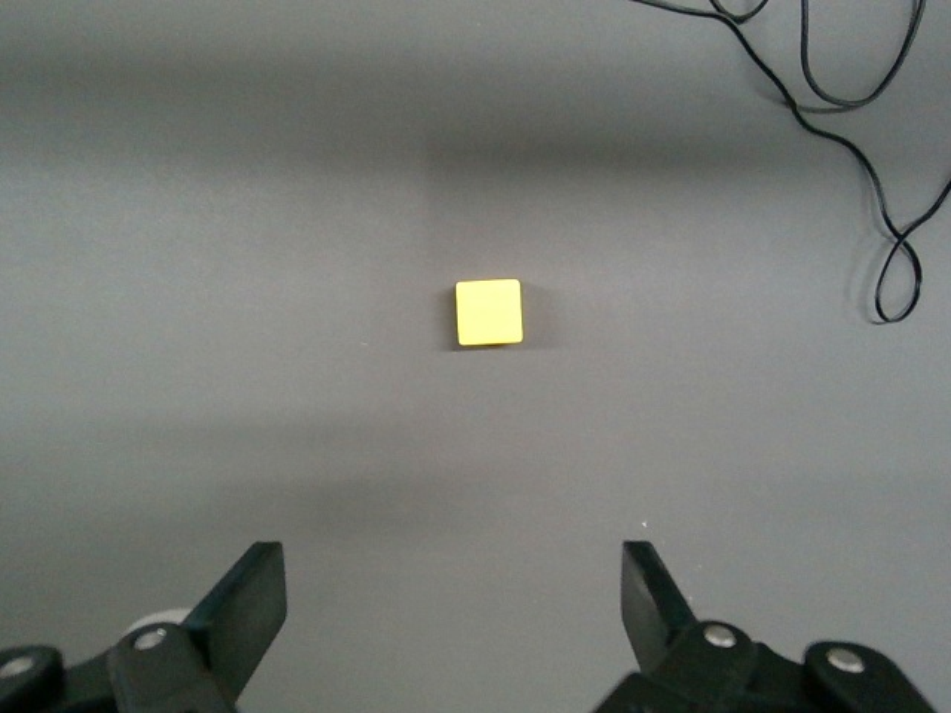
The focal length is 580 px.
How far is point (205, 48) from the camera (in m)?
0.482
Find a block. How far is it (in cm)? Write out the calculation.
Location: (486, 303)
Edge pixels: (488, 279), (490, 343)
Apparent size = √((490 − 488)² + (343 − 279)²) = 64 px
Actual size ≈ 5.0 cm
Distance = focal length × actual size / apparent size = 580 × 5.0 / 64 = 45.3 cm
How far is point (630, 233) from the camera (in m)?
0.496
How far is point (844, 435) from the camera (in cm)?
51.6
